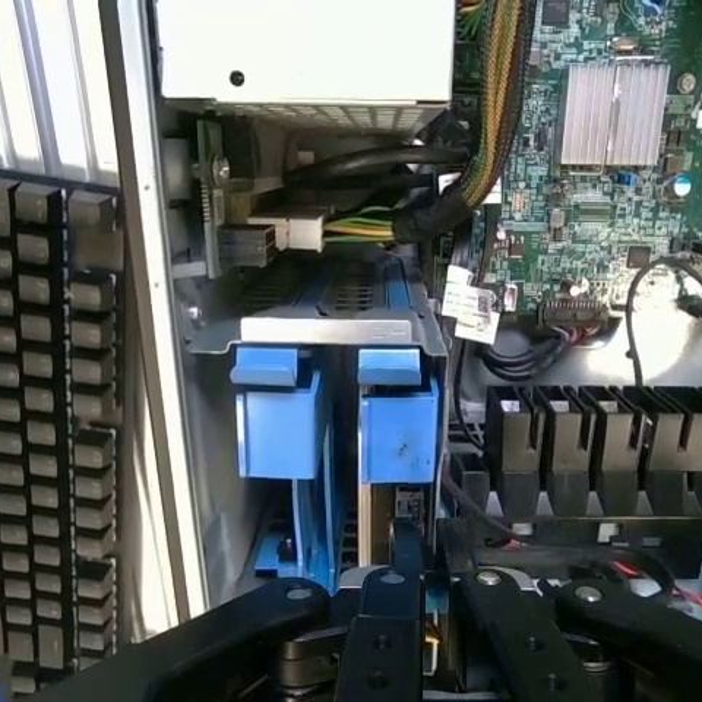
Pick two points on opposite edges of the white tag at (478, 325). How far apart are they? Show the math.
Physical size: about 1.7 cm
Edge pixels: (458, 321), (496, 329)
Apparent size = sqrt((496 - 458)^2 + (329 - 321)^2) = 39 px
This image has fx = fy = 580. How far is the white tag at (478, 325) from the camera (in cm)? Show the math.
Depth = focal length * physical size / apparent size = 580 * 1.7 / 39 = 25.3 cm
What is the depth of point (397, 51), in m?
0.121
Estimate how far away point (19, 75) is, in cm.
27.6
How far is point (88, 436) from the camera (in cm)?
30.3
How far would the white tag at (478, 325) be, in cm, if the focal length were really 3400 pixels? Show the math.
Depth = focal length * physical size / apparent size = 3400 * 1.7 / 39 = 148.2 cm
